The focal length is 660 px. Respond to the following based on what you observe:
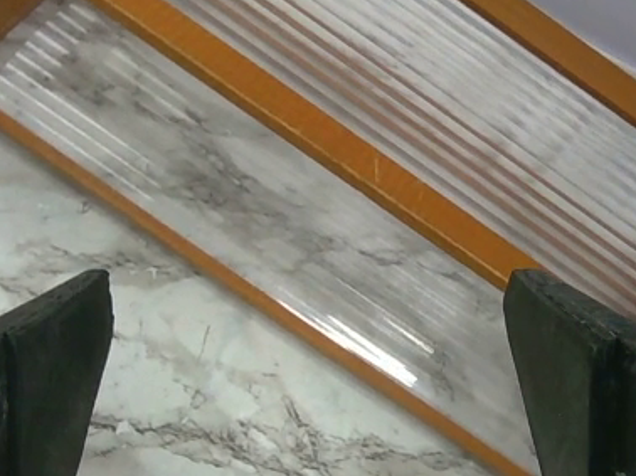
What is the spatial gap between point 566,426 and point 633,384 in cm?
2.8

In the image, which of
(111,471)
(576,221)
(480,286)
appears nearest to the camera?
(111,471)

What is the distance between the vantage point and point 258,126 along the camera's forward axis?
1.493 ft

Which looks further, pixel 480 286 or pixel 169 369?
pixel 480 286

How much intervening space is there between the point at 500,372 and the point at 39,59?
1.210ft

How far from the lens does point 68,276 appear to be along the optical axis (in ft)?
1.308

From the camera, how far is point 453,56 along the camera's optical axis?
51.3 cm

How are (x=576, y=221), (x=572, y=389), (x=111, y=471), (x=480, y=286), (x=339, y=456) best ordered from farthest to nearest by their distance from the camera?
(x=576, y=221) > (x=480, y=286) > (x=339, y=456) > (x=111, y=471) > (x=572, y=389)

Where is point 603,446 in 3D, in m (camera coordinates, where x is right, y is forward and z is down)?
(0.042, 0.098, 0.031)

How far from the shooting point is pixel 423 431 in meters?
0.424

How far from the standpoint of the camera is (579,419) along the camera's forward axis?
0.107 meters

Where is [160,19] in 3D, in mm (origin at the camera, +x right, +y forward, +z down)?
(-69, 286, -96)

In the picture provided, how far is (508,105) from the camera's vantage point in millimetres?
513

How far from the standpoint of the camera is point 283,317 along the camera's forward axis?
0.397m

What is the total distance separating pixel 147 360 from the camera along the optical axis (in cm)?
39.6

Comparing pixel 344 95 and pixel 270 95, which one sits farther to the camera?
pixel 344 95

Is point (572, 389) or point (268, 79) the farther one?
point (268, 79)

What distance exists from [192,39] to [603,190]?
363 millimetres

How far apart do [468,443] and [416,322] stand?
0.083 metres

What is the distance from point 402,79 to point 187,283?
223mm

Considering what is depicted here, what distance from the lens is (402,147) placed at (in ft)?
1.567

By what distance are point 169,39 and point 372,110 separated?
223 millimetres

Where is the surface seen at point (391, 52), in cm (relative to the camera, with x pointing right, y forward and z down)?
(5.6, 50.0, -14.2)
